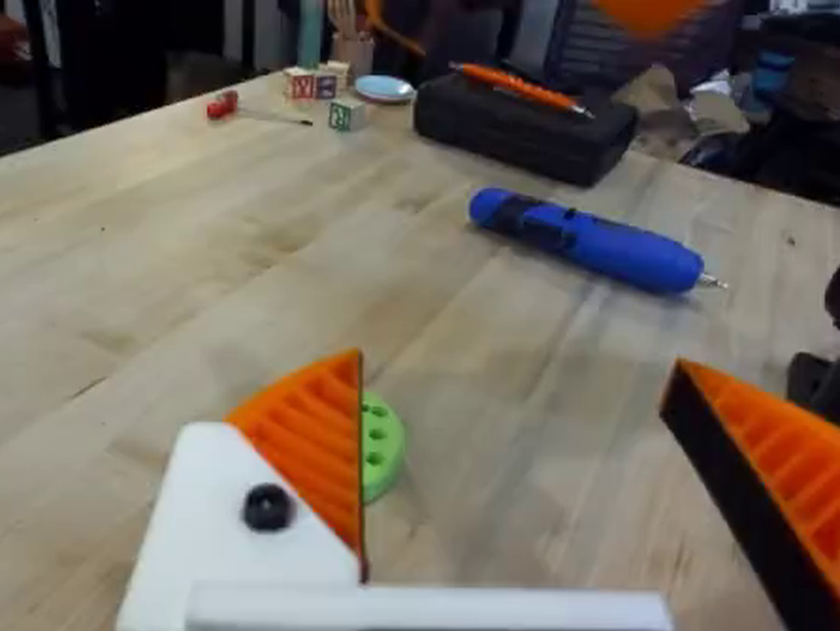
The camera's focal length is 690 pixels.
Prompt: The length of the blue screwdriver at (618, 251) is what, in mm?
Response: My estimate is 240 mm.

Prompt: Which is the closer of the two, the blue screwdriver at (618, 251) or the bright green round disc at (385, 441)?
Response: I'd say the bright green round disc.

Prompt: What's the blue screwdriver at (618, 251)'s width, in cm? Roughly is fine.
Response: That'd be about 4 cm.

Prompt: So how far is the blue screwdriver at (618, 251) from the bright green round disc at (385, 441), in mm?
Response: Roughly 318 mm.

